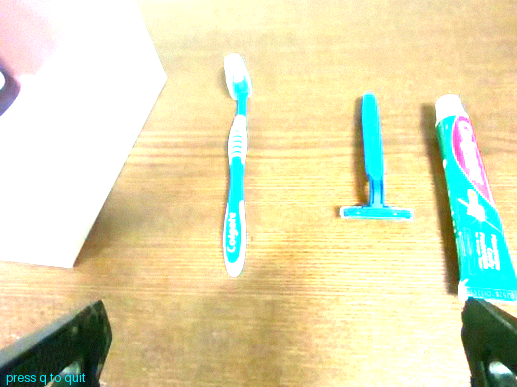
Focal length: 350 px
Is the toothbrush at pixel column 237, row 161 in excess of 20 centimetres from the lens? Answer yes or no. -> yes
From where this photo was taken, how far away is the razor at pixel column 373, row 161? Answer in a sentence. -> The camera is 22.5 centimetres from the razor at pixel column 373, row 161.
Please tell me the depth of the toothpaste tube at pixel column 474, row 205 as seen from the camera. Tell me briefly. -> About 19.8 centimetres.
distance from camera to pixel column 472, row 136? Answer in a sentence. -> It's about 22.2 centimetres away.
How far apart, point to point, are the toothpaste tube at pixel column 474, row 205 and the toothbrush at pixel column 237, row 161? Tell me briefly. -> Roughly 15.3 centimetres in a straight line.
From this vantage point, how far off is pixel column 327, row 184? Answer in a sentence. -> I'd say 24.1 centimetres.
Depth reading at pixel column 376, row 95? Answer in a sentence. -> It's roughly 28.4 centimetres from the lens.
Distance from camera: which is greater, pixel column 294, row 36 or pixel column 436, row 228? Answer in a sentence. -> Pixel column 294, row 36, it's more distant.
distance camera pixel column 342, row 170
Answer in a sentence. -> I'd estimate 24.5 centimetres.
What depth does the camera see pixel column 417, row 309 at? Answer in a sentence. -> The camera is 18.6 centimetres from pixel column 417, row 309.
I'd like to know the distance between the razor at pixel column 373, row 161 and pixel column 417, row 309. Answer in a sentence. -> I get 9.4 centimetres.
